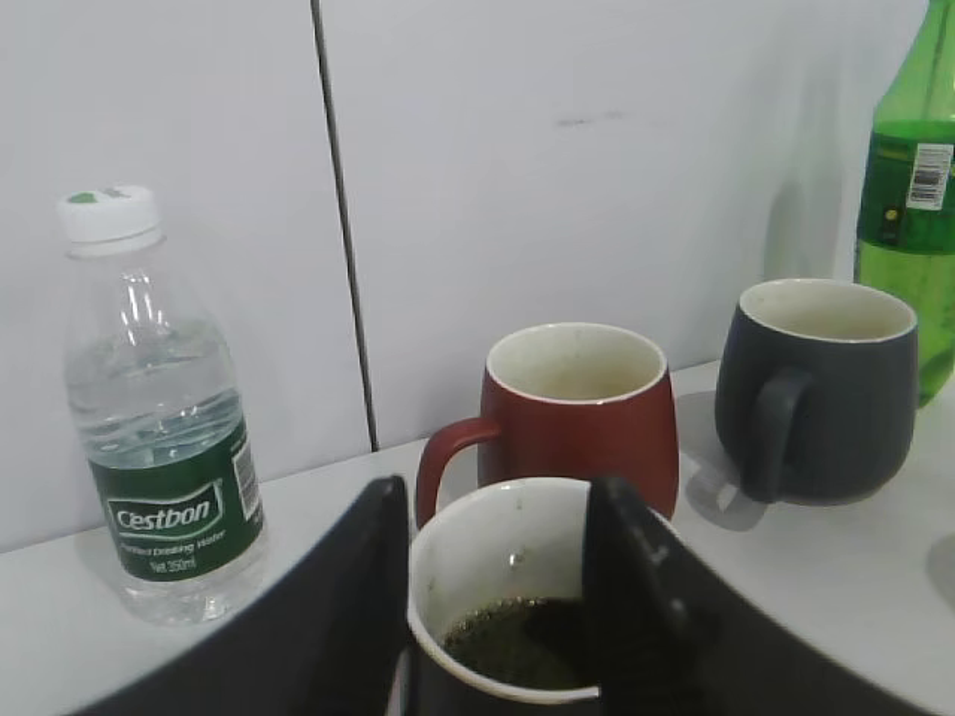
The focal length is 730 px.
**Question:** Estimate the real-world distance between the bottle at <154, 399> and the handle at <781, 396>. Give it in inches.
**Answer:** 9.9

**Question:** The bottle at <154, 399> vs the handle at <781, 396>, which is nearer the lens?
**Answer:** bottle

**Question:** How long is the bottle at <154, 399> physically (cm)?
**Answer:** 17.5

